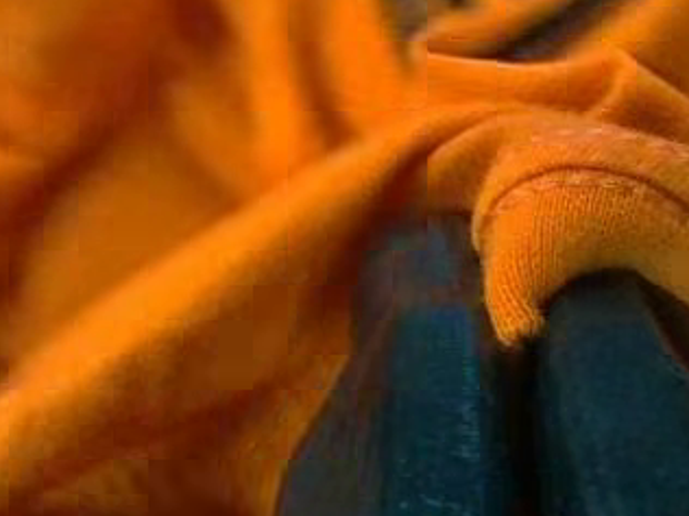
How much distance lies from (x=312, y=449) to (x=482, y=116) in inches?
1.64

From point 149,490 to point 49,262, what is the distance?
0.029 meters

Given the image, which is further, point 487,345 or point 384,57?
point 384,57

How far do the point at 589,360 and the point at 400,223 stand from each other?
0.097 feet

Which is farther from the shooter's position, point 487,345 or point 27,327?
point 27,327

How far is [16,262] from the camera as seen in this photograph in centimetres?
10.6

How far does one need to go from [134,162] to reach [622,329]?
64 mm

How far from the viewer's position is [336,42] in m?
0.107

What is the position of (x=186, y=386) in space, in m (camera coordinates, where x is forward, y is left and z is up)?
(0.091, 0.016, -0.013)

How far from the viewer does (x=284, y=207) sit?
0.093 meters

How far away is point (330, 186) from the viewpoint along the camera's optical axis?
9.2cm

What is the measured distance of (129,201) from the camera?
0.107 m

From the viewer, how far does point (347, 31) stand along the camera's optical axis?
10.7 cm

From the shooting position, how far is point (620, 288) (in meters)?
0.071

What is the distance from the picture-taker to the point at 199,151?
109 mm

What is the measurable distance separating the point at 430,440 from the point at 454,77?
5.0 centimetres

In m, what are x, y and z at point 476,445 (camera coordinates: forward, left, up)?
(0.062, -0.009, -0.013)

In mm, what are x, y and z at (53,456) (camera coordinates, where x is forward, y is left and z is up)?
(90, 28, -19)

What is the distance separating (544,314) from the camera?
73 millimetres

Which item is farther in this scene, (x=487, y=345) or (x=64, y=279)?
(x=64, y=279)
